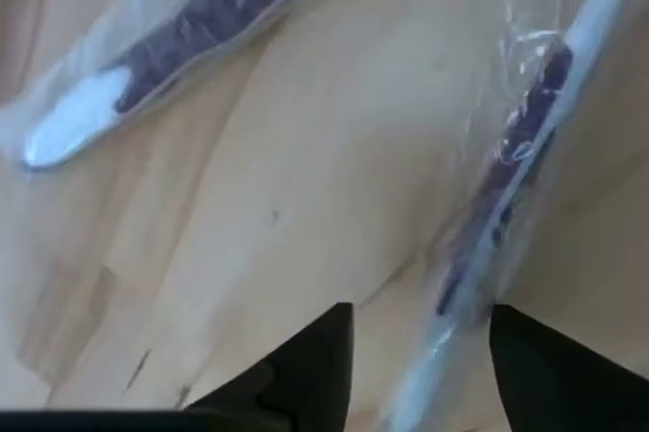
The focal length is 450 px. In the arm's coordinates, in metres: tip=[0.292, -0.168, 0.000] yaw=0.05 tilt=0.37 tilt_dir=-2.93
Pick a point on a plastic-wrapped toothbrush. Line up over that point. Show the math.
Plastic-wrapped toothbrush: at (490, 231)
Spot straight below the gripper: (435, 299)
Error right in the image ≈ 0.013 m
Error up in the image ≈ 0.022 m
Image right, in the arm's axes = (cos(yaw), sin(yaw)) = (cos(0.05), sin(0.05)) = (0.999, 0.050)
Image up, in the arm's axes = (-sin(yaw), cos(yaw)) = (-0.050, 0.999)
Move = error right × image right + error up × image up = 0.013 × (0.999, 0.050) + 0.022 × (-0.050, 0.999) = (0.012, 0.023) m
New position = tip + move = (0.292, -0.168) + (0.012, 0.023) = (0.304, -0.145) m
Length of the move = √(0.012² + 0.023²) = 0.026 m
Lined up before moving (within 0.02 m)? 0.026 ≥ 0.02, so no
